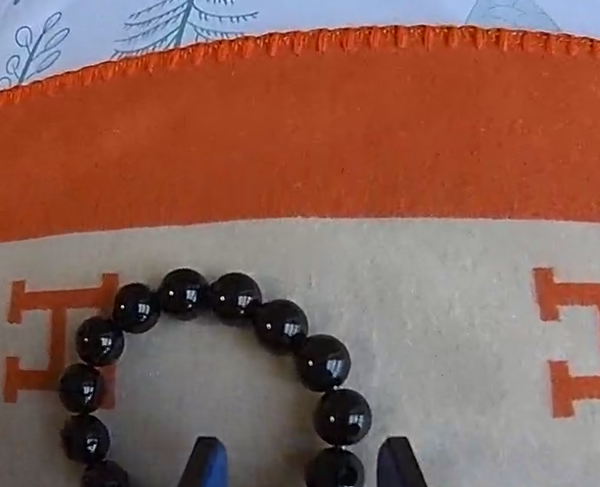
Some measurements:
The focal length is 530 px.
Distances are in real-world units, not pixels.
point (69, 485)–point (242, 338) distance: 3 in
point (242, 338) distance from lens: 6 in
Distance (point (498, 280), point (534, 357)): 1 in
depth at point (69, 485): 6 in
